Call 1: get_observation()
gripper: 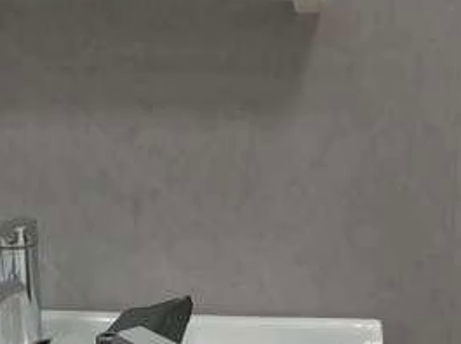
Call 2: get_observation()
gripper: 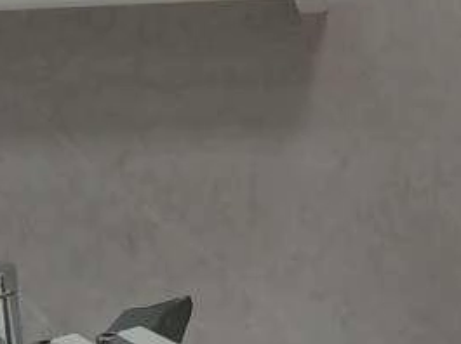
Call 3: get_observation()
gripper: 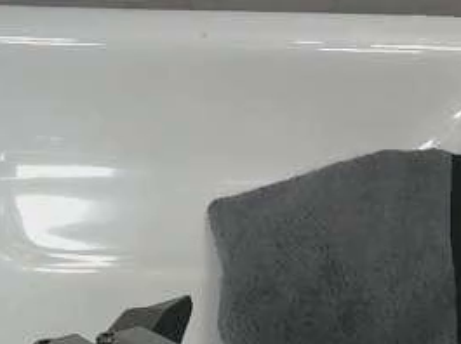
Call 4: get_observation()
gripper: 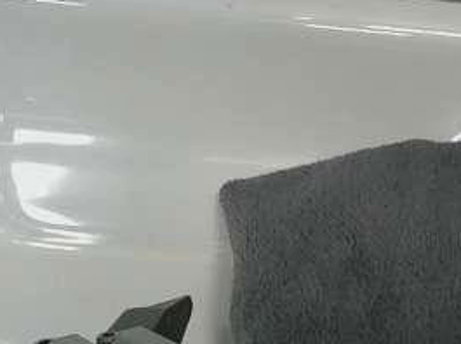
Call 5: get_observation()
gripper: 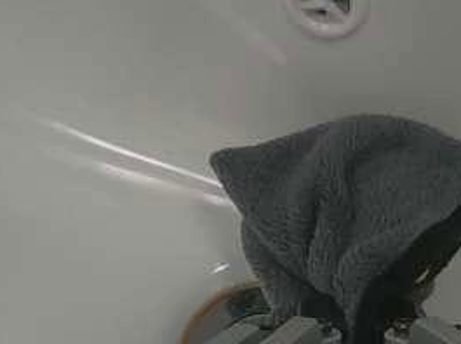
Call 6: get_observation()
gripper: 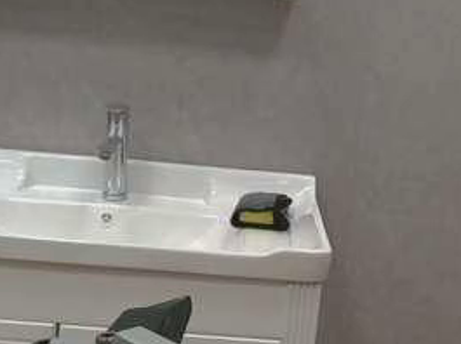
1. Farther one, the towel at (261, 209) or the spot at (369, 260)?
spot at (369, 260)
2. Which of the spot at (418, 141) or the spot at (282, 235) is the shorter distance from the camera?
spot at (282, 235)
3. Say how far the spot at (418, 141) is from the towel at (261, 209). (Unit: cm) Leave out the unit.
40.6
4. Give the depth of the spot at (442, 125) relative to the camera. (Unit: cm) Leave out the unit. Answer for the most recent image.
139.9
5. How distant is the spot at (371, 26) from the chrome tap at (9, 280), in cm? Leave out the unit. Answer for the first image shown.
48.7
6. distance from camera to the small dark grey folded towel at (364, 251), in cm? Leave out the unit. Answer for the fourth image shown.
21.0
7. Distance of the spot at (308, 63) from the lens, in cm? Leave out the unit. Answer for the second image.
69.1
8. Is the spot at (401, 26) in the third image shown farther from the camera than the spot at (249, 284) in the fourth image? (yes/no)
Yes.
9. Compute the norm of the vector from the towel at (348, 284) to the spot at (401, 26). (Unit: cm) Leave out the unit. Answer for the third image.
12.0
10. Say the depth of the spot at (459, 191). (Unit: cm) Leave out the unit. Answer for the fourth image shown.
22.0
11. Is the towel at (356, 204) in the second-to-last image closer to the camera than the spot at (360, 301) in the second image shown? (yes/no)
Yes.
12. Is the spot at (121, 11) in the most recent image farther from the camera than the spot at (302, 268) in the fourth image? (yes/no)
Yes.
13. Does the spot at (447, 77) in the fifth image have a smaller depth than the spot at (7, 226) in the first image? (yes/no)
Yes.
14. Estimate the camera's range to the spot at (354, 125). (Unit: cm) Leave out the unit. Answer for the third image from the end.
25.8
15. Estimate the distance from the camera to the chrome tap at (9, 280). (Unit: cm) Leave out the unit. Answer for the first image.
76.0
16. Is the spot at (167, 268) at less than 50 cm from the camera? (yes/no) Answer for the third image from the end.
Yes.
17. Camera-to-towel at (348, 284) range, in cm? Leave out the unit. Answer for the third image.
21.6
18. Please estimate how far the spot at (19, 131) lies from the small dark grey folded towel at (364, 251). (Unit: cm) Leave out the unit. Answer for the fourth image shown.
13.9
